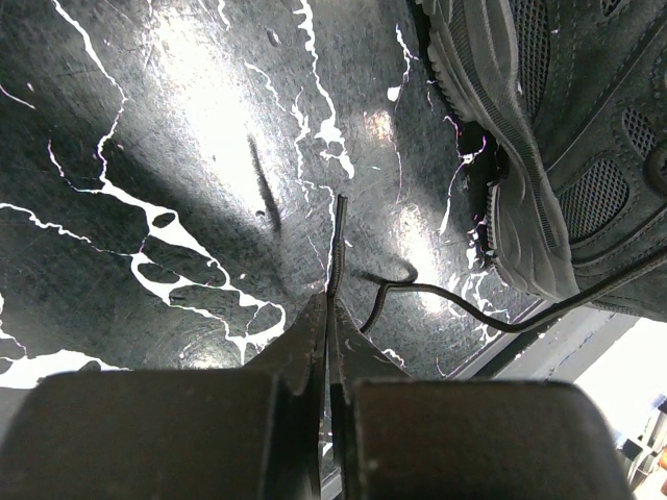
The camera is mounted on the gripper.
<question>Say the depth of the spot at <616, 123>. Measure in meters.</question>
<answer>0.130</answer>
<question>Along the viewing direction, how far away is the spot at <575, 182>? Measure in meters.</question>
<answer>0.152</answer>
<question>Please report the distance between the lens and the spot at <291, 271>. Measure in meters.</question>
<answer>0.169</answer>
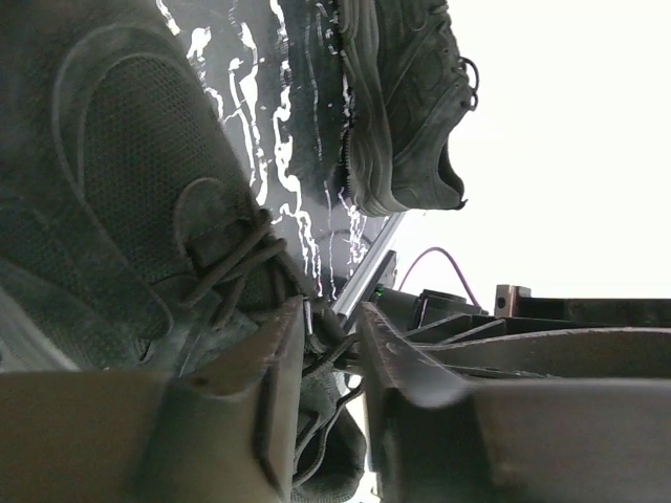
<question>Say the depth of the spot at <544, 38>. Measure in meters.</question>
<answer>0.563</answer>
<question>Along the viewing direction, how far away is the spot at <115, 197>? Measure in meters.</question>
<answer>0.118</answer>
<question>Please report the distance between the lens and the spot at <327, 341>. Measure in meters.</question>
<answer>0.176</answer>
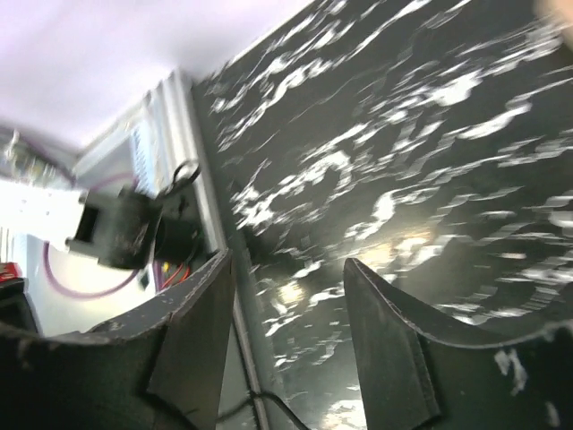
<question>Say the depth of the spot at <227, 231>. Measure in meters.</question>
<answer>0.459</answer>
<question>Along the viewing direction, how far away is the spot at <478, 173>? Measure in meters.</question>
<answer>0.325</answer>
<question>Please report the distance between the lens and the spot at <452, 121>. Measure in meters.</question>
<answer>0.347</answer>
